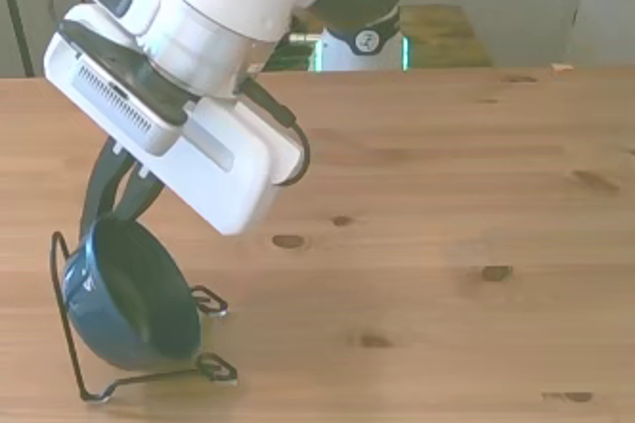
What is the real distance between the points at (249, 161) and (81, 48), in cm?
15.3
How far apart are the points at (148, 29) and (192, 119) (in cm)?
6.7
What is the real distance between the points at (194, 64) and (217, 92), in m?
0.026
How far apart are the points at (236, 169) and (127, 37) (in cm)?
11.5
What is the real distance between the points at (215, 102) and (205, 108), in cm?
0.8
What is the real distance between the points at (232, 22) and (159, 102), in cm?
8.9
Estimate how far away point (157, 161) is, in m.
0.516
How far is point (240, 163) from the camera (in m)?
0.486
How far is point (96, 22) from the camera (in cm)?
51.6
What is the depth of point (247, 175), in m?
0.484
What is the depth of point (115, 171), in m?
0.544
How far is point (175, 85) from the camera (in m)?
0.490
